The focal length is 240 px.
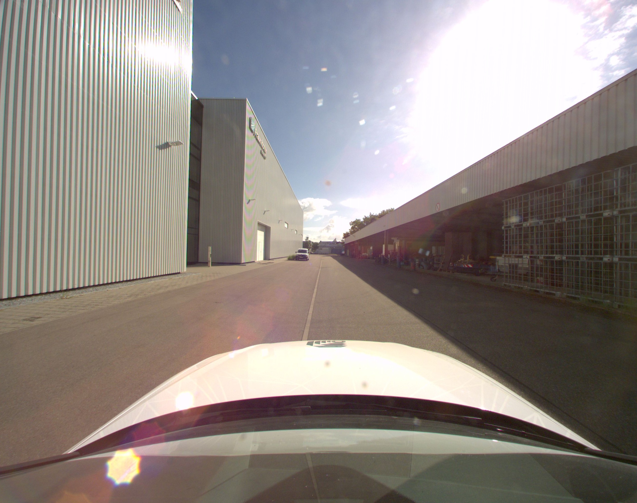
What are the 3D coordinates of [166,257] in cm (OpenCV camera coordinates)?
(-704, 33, 1073)

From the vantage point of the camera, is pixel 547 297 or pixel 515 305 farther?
pixel 547 297

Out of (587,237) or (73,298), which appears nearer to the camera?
(73,298)

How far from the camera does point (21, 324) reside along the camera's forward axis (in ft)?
13.5

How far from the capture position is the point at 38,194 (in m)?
5.89

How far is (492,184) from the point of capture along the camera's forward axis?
10.2m

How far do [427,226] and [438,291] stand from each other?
27.3m

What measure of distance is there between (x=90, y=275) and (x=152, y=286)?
1.64 m

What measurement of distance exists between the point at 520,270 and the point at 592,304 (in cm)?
258

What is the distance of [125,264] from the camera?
28.0ft

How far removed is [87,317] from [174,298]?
6.77 ft

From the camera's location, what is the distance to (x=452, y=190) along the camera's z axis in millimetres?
13488

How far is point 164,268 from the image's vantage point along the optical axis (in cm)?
1064

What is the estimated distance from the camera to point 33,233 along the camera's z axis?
5.80m

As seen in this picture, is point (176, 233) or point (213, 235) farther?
point (213, 235)

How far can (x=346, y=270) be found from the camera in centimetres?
1910

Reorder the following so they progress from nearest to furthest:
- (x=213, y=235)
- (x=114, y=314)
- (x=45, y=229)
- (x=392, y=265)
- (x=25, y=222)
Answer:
(x=114, y=314) < (x=25, y=222) < (x=45, y=229) < (x=213, y=235) < (x=392, y=265)

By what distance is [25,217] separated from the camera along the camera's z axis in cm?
563

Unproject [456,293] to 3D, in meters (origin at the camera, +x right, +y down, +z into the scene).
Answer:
(4.66, 1.50, 8.31)

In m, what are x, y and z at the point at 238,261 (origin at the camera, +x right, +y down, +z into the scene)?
(-7.31, 1.03, 20.76)

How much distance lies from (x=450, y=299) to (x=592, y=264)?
4.64 meters

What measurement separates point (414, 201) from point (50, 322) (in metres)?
19.8

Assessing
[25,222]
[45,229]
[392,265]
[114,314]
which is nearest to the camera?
[114,314]
